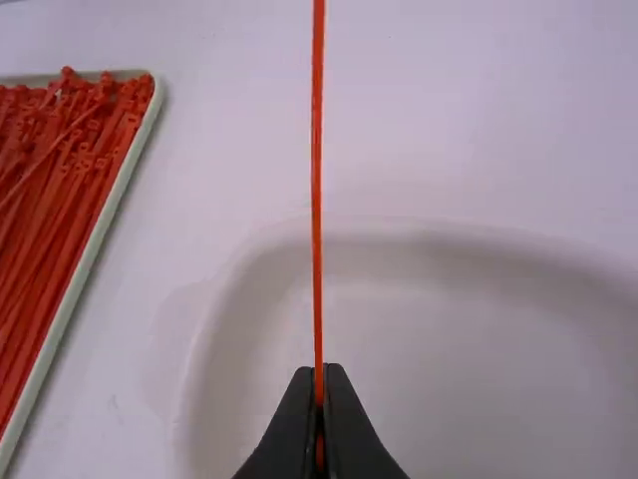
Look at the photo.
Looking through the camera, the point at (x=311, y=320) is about 0.21 m away.
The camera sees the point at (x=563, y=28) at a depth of 0.23 m.
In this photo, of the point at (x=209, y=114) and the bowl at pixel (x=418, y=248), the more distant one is the point at (x=209, y=114).
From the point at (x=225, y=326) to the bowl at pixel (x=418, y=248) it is 0.10 m.
